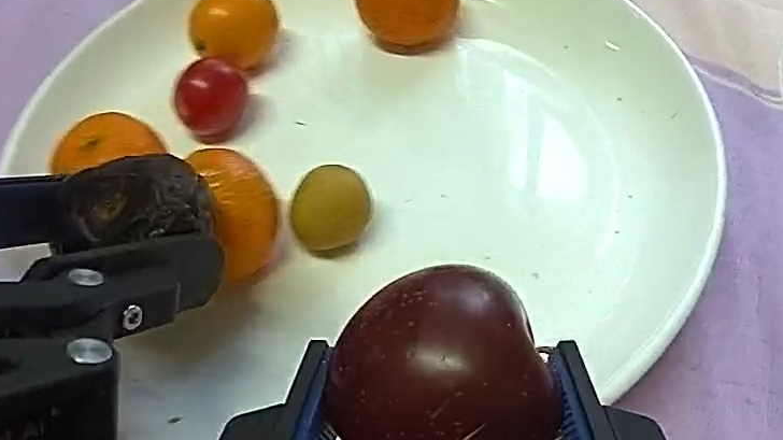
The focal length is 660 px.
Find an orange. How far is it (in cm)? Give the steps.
Pixel: (408, 0)
Edge pixels: (356, 1), (458, 1)
Apparent size = 458 - 356 = 102 px
Actual size ≈ 4.2 cm
Distance = focal length * actual size / apparent size = 660 * 4.2 / 102 = 27.2 cm
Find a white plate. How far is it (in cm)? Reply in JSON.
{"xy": [551, 151], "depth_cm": 23.8}
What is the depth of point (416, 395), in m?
0.094
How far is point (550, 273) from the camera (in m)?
0.205
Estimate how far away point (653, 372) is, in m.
0.189
